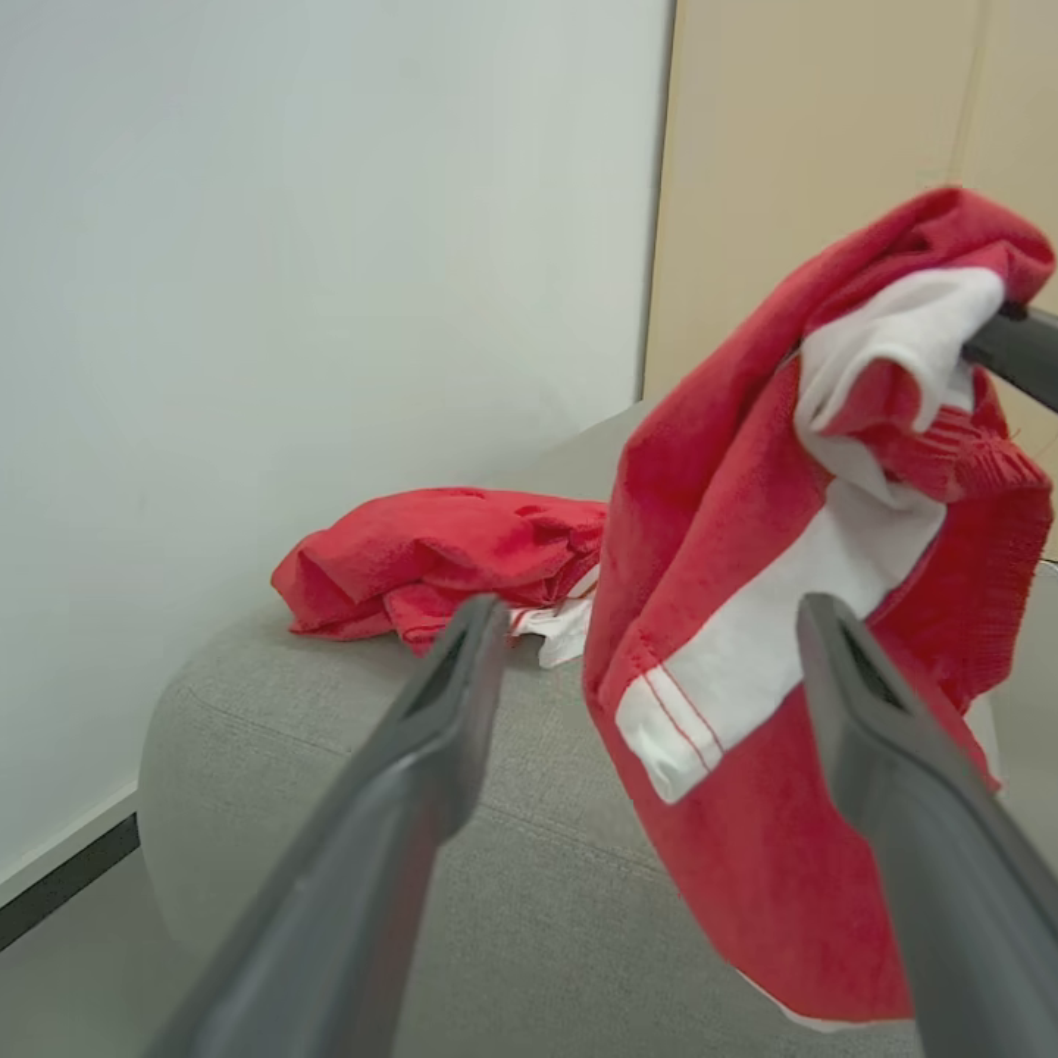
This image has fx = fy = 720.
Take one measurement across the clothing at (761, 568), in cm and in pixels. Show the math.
Physical size ~ 11.3 cm
Opposite edges: (607, 525), (1012, 640)
Size in pixels = sqrt((1012 - 607)**2 + (640 - 525)**2) = 421 px
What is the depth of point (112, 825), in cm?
67.0
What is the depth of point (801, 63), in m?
1.312
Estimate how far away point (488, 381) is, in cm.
111.4
